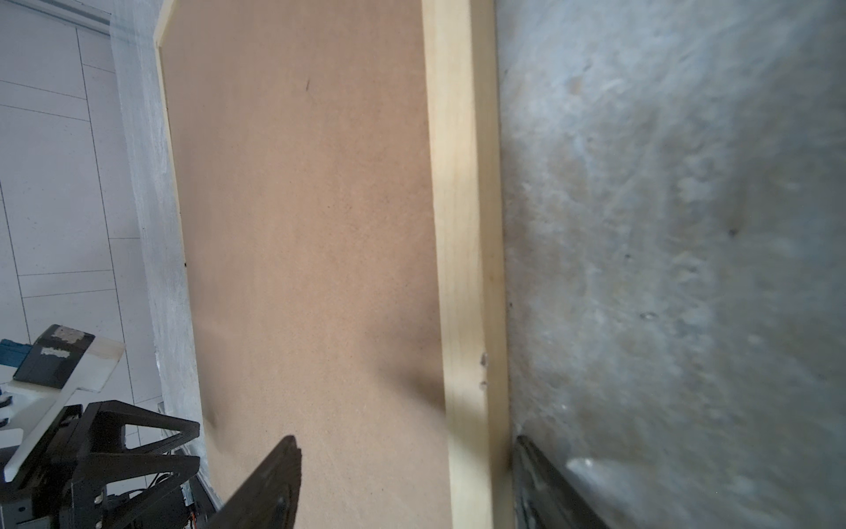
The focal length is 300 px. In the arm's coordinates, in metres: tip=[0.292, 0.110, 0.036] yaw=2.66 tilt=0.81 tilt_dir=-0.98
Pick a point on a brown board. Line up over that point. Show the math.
Brown board: at (295, 83)
Going straight down, the gripper lands at: (442, 426)
Gap right in the picture: about -0.086 m
Gap up in the picture: about 0.136 m
Picture right, in the arm's axes = (cos(yaw), sin(yaw)) = (cos(2.66), sin(2.66)) = (-0.886, 0.463)
Picture up, in the arm's axes = (-sin(yaw), cos(yaw)) = (-0.463, -0.886)
Move = gap right * picture right + gap up * picture up = -0.086 * (-0.886, 0.463) + 0.136 * (-0.463, -0.886) = (0.013, -0.160) m
New position = tip + move = (0.292, 0.110) + (0.013, -0.160) = (0.305, -0.050) m
Distance to move = sqrt(0.013^2 + (-0.160)^2) = 0.161 m
Lined up before moving (within 0.02 m)? 0.161 >= 0.02, so no
